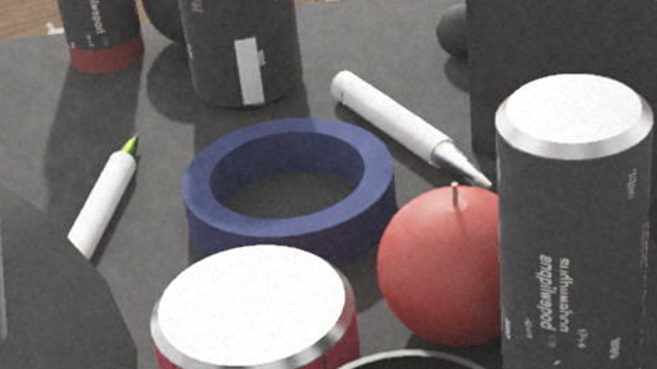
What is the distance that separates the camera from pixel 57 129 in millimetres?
752

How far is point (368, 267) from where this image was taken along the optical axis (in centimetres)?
62.0

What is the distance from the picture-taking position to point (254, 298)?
21.75 inches

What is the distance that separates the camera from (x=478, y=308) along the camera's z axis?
1.751 ft

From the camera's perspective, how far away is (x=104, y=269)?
638 millimetres

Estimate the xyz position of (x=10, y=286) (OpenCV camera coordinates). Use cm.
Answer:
(-7.8, 2.5, 32.4)

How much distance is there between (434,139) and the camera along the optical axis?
67.6 cm

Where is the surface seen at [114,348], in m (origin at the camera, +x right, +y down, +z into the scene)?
(-0.055, 0.043, 0.345)

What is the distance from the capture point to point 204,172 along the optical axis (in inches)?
25.83

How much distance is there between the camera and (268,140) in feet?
2.234

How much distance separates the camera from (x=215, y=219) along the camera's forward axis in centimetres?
62.2
